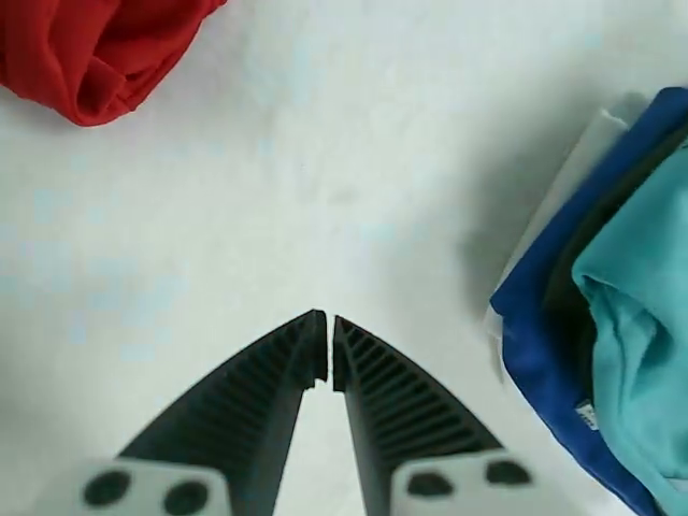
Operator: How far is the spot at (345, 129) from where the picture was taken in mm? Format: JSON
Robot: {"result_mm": 197}
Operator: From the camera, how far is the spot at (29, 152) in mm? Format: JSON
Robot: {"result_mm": 181}
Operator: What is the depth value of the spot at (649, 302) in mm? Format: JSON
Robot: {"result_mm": 143}
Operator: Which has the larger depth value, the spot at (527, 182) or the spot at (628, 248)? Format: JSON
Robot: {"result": "spot at (527, 182)"}
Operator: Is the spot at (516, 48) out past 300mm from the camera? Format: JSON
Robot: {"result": false}
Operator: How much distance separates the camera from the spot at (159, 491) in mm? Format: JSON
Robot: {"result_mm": 70}
